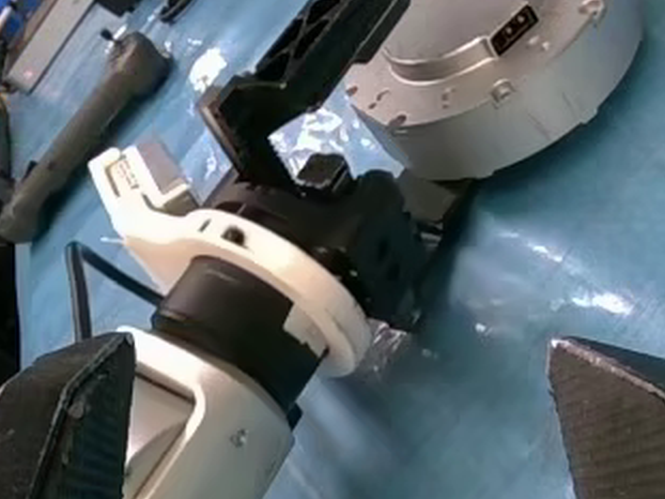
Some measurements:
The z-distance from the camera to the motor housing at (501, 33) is 26 cm.
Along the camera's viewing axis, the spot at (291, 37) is 24 cm out.
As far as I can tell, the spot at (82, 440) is 8 cm from the camera.
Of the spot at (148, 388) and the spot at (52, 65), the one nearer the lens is the spot at (148, 388).
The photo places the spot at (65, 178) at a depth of 67 cm.
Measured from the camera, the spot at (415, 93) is 28 cm away.
